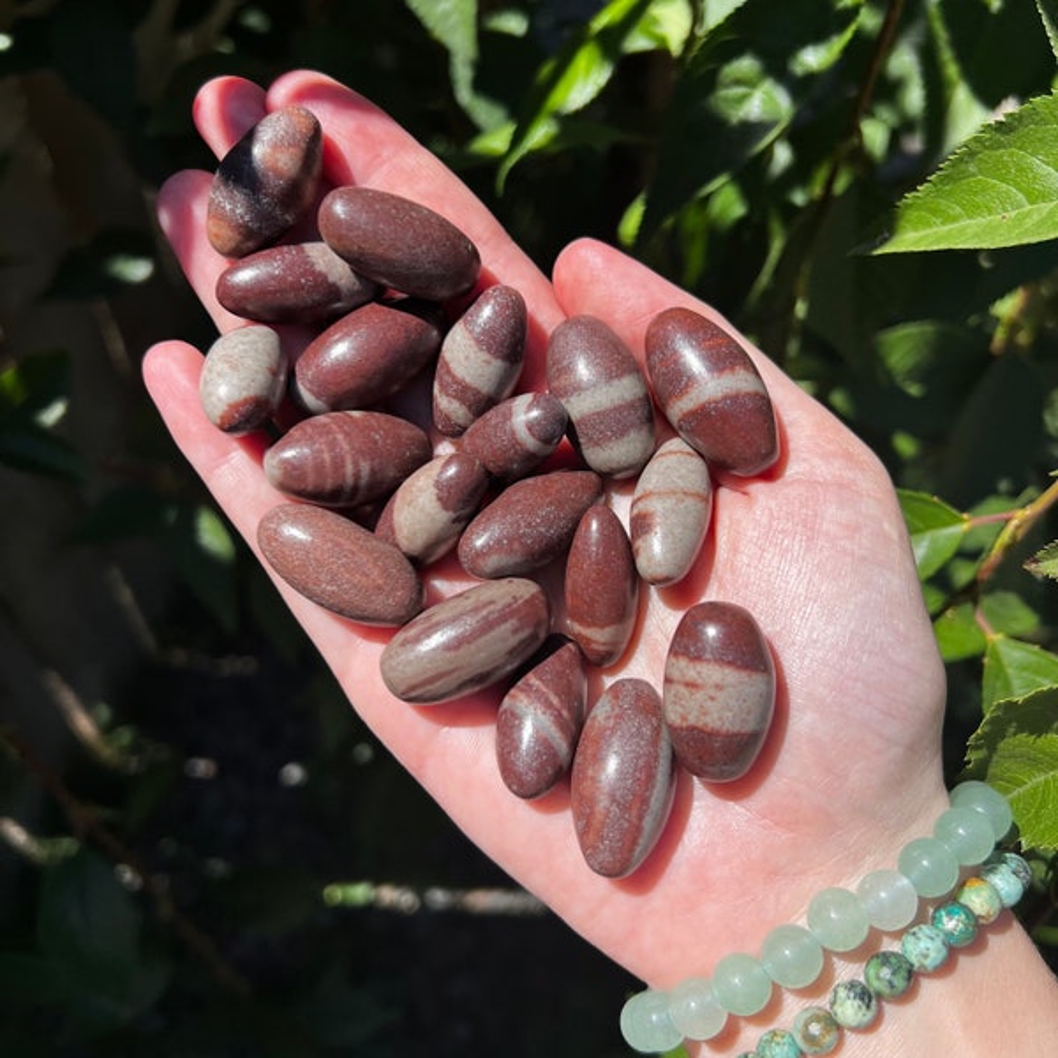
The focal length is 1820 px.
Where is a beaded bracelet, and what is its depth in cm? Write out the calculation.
Pixel: (847, 933)
Edges: (635, 1050), (1009, 852)
Span in the image = √((1009 − 635)² + (1050 − 852)²) = 423 px
True span ≈ 6.3 cm
Distance = focal length × true span / span in the image = 1820 × 6.3 / 423 = 27.1 cm
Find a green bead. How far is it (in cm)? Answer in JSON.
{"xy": [984, 804], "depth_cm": 26.4}
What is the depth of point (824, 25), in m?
0.25
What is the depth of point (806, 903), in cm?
28.0
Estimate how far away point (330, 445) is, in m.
0.30
